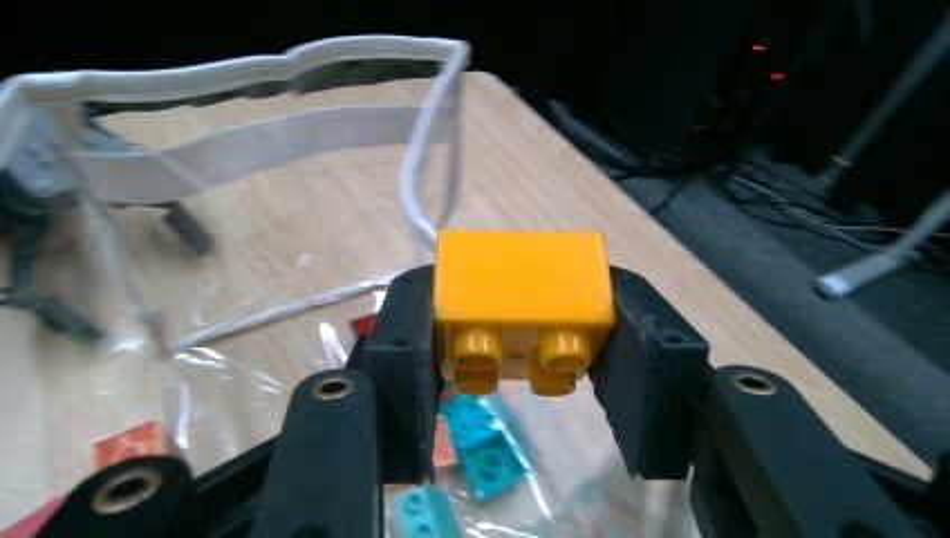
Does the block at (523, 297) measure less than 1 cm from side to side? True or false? false
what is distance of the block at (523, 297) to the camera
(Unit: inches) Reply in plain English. The depth of the block at (523, 297) is 3.3 in.
